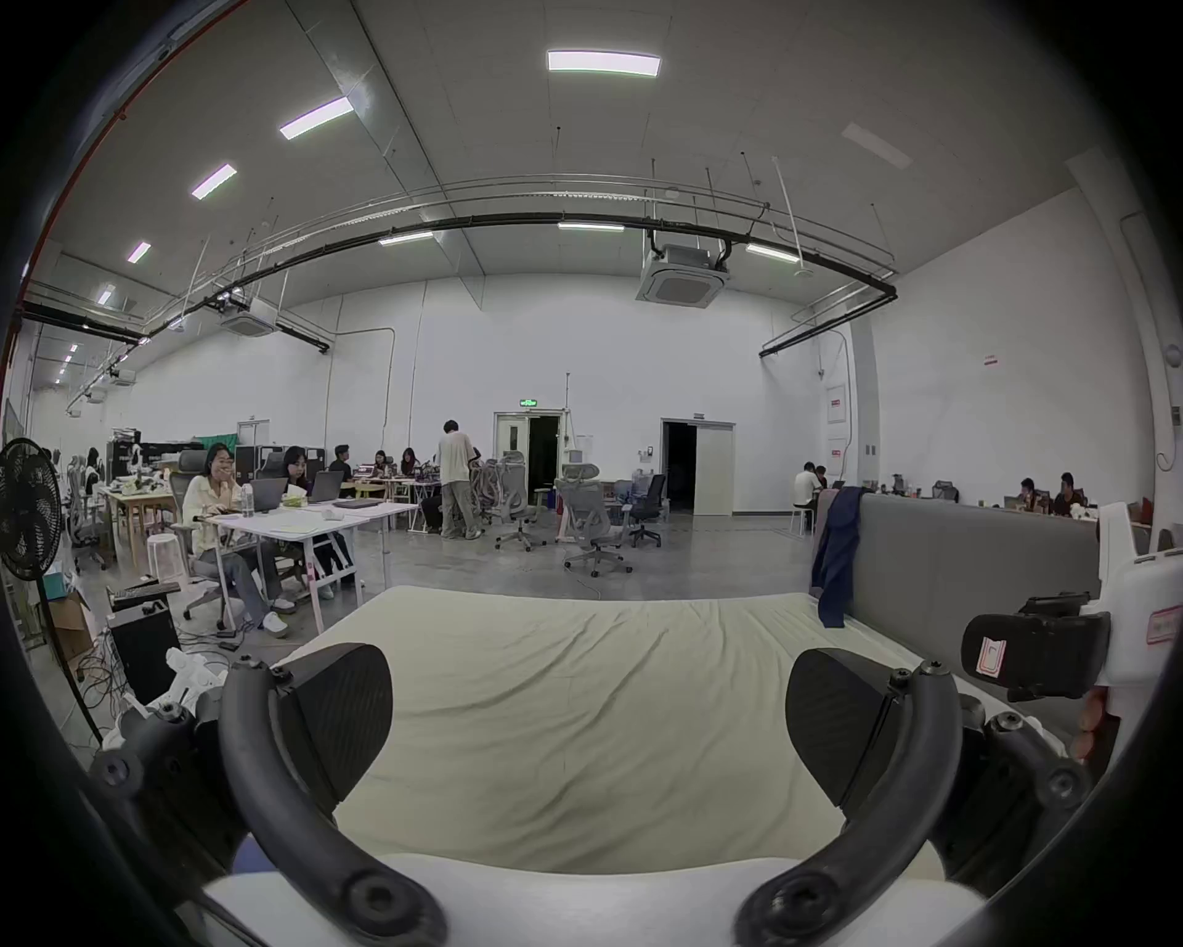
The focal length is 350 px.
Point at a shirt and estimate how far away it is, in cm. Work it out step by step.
Pixel: (458, 452)
Edges: (455, 431), (458, 481)
Size in the image = sqrt((458 - 455)**2 + (481 - 431)**2) = 50 px
Real size ~ 69.2 cm
Depth = focal length * real size / size in the image = 350 * 69.2 / 50 = 484.4 cm
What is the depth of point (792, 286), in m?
6.49
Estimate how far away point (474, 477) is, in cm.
511.1
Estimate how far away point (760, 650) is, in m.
0.97
